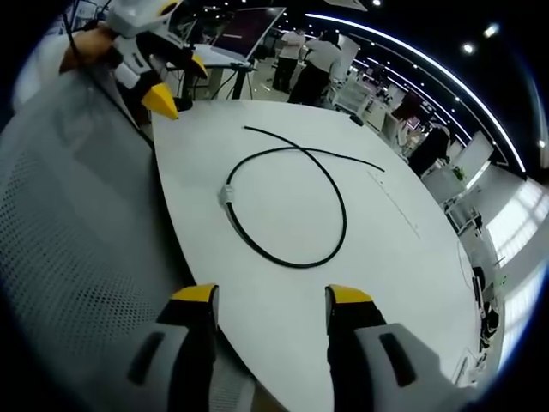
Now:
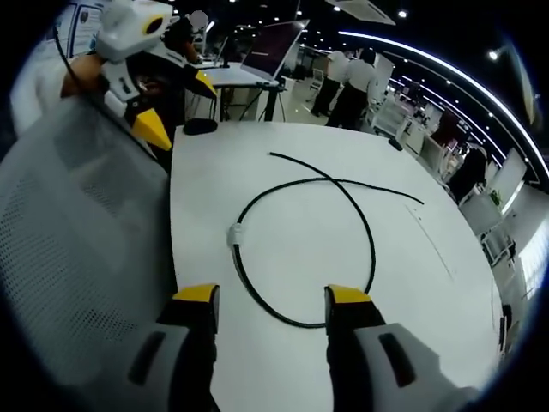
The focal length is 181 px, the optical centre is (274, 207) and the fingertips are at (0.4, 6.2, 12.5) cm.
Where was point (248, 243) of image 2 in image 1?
[238, 202]
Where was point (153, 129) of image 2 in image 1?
[165, 100]
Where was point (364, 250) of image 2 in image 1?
[334, 210]
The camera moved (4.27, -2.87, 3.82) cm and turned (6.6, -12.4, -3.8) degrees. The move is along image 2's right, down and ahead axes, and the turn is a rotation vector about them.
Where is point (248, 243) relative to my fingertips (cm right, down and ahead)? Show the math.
Match in image 1: (238, 202)
Lens distortion: small
With the camera's turn undone = (238, 202) rotated by (-6.6, 12.4, 3.8) degrees = (277, 222)
Shift in x = 277 - 248 = 29 px
Pixels from centre = 277 - 274 = 3 px
Depth = (focal length * move right - pixels from centre * move ahead) / shift = (181 * 4.27 - 3 * 3.82) / 29 = (772.87 - 11.46) / 29 = 761.41 / 29 = 26.3 cm
Right of the camera: about -4.0 cm
Down from the camera: about 5.5 cm
Offset = (right, down, depth) - fingertips = (-4.0, 5.5, 26.3) - (0.4, 6.2, 12.5) = (-4.4, -0.7, 13.8) cm
Would closing now pinch that exact spot? no
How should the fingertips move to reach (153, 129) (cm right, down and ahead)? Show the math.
Match in image 1: (165, 100)
Lens distortion: large, but it has little effect on this depth
With the camera's turn undone = (165, 100) rotated by (-6.6, 12.4, 3.8) degrees = (223, 130)
Shift in x = 223 - 153 = 70 px
Pixels from centre = 223 - 274 = -51 px
Depth = (focal length * move right - pixels from centre * move ahead) / shift = (181 * 4.27 - (-51) * 3.82) / 70 = (772.87 - (-194.82)) / 70 = 967.69 / 70 = 13.8 cm
Right of the camera: about -12.0 cm
Down from the camera: about -7.7 cm
Offset = (right, down, depth) - fingertips = (-12.0, -7.7, 13.8) - (0.4, 6.2, 12.5) = (-12.4, -13.9, 1.3) cm
Would closing now pinch that exact spot? no
